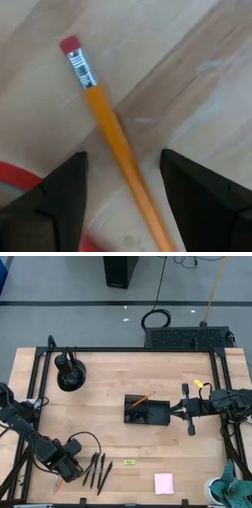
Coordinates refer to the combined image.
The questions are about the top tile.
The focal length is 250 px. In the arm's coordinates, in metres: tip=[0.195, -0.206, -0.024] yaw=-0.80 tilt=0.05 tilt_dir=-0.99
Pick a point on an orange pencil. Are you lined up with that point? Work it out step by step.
Orange pencil: at (109, 128)
Where the gripper would land: (122, 159)
Gap right in the picture: about -0.007 m
Gap up in the picture: about 0.021 m
Picture right, in the arm's axes = (cos(yaw), sin(yaw)) = (cos(-0.80), sin(-0.80)) = (0.697, -0.717)
Picture up, in the arm's axes = (-sin(yaw), cos(yaw)) = (0.717, 0.697)
Move = gap right * picture right + gap up * picture up = -0.007 * (0.697, -0.717) + 0.021 * (0.717, 0.697) = (0.010, 0.020) m
Goal = tip + move = (0.195, -0.206) + (0.010, 0.020) = (0.205, -0.186) m
Length of the move = sqrt(0.010^2 + 0.020^2) = 0.022 m
Lined up (within 0.02 m)? 0.022 >= 0.02, so no
